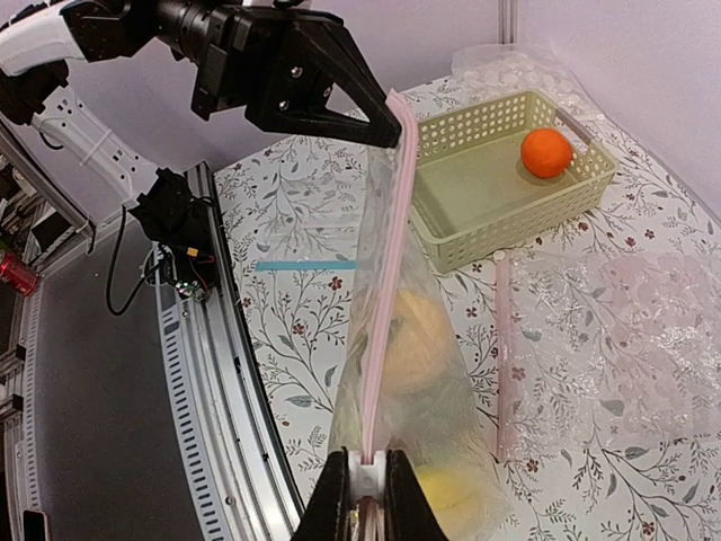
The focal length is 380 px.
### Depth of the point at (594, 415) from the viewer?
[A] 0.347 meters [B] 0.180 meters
[A] 0.347 meters

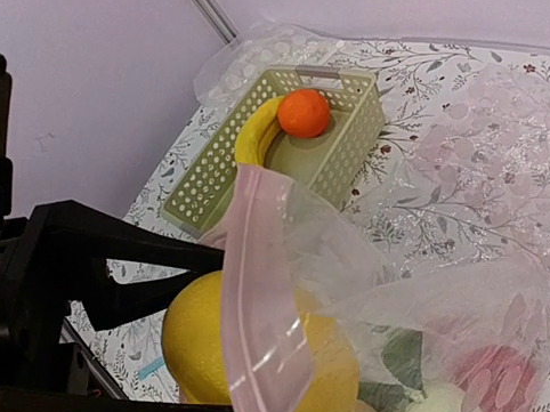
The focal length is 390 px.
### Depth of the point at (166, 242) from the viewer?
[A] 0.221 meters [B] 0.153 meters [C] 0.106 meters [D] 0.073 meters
[B] 0.153 meters

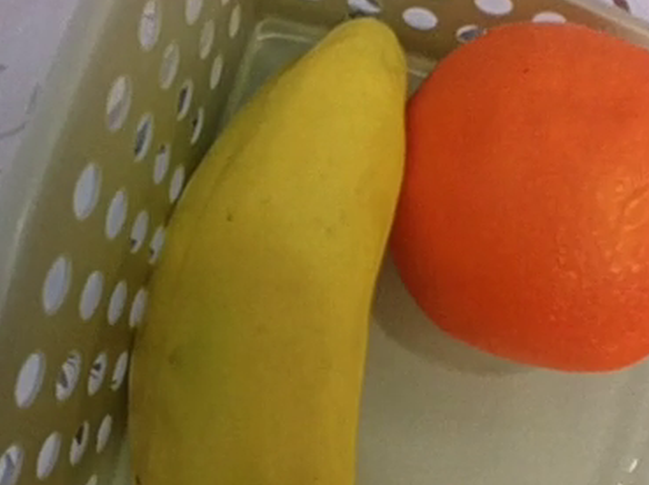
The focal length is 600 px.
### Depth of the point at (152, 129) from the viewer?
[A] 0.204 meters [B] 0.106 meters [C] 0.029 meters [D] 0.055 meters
[B] 0.106 meters

